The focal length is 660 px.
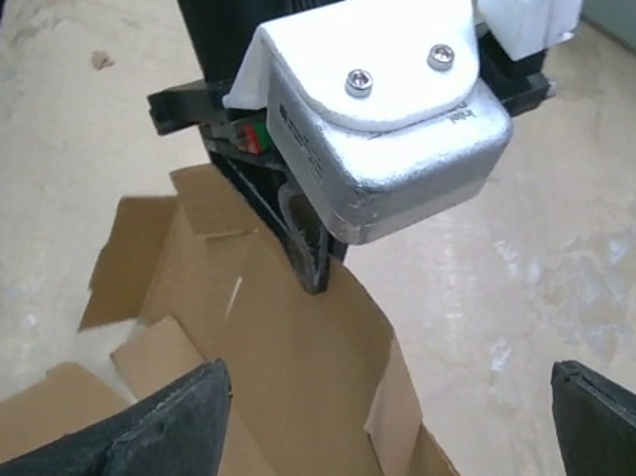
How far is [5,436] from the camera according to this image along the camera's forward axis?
39.3 centimetres

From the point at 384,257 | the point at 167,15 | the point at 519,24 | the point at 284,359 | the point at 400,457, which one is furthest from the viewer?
the point at 167,15

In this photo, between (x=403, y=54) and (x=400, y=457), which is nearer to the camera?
(x=403, y=54)

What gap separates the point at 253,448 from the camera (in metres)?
0.35

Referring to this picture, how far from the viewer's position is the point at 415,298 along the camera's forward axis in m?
0.45

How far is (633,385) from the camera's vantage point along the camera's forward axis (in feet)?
1.42

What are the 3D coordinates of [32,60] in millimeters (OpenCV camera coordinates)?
(-207, -130, 508)

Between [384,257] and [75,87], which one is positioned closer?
[384,257]

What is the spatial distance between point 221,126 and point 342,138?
3.82 inches

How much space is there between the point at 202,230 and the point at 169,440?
0.926 feet

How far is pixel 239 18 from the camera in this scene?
0.645 feet

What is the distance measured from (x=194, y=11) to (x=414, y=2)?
88 millimetres

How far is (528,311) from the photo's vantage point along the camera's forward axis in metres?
0.45

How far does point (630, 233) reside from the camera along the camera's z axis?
48.3 cm

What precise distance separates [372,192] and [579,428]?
0.06 m

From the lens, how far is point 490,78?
0.14 m

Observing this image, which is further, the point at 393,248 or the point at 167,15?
the point at 167,15

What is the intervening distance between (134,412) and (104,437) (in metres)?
0.01

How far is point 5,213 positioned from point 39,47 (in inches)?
5.48

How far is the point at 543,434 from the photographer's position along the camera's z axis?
1.359ft

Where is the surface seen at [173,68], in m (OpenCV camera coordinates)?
(-0.108, -0.129, 0.516)

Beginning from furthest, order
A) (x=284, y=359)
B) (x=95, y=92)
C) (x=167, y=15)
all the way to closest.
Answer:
(x=167, y=15) → (x=95, y=92) → (x=284, y=359)

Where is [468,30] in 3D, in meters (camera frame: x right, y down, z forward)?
(0.032, -0.044, 0.137)
